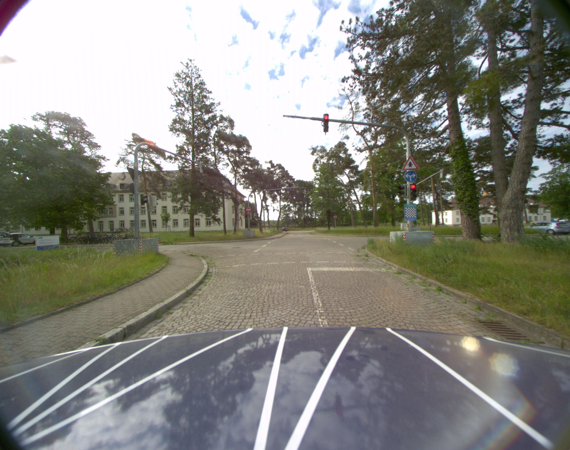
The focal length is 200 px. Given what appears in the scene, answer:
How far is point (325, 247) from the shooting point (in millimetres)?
15436

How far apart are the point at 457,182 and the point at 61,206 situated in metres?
37.8

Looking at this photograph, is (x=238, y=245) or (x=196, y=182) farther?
(x=196, y=182)

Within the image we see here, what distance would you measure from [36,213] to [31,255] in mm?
13878

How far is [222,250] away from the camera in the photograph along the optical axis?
15.2 metres

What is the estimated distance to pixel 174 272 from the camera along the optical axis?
787 cm

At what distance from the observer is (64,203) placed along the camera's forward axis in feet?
85.0

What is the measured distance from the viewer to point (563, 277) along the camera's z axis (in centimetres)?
468

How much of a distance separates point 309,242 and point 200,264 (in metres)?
12.1

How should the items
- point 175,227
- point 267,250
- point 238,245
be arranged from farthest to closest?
1. point 175,227
2. point 238,245
3. point 267,250

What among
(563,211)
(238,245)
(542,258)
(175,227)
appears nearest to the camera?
(542,258)

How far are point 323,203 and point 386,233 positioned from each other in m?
14.4

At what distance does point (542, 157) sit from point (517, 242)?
980 cm

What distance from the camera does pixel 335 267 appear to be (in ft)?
26.3

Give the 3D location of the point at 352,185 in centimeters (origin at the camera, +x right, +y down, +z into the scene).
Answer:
(1324, -828, 3993)

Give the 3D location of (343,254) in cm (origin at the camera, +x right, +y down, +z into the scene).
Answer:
(334, 156, 1167)

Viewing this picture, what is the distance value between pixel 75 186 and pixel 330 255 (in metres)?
28.4

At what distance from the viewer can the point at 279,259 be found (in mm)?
10168

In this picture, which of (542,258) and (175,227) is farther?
(175,227)

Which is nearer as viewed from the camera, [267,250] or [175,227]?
[267,250]

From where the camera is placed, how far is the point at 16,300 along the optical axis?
12.1ft

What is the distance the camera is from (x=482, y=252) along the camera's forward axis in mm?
8317

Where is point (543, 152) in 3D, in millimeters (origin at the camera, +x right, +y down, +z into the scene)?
(14612, -4238, 11345)
